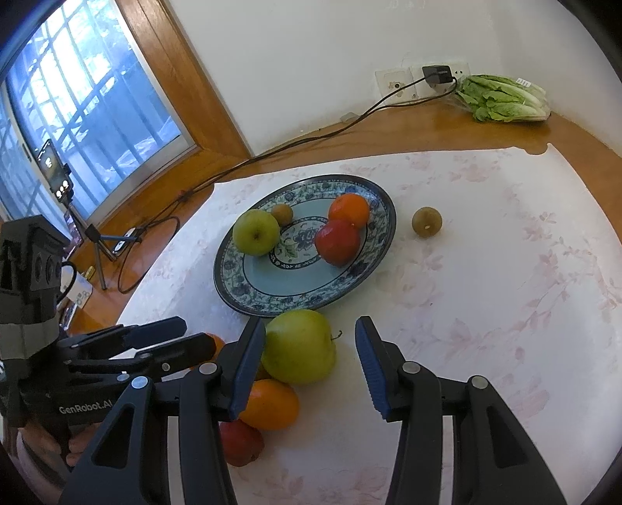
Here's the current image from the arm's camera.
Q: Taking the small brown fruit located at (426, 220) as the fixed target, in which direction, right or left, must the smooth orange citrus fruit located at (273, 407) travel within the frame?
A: right
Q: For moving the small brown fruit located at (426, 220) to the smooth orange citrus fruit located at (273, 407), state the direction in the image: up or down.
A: down
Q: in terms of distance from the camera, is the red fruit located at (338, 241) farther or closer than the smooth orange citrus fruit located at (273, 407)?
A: farther
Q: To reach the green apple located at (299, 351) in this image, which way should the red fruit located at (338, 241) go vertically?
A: down
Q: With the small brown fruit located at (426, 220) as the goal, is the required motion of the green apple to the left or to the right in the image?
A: right
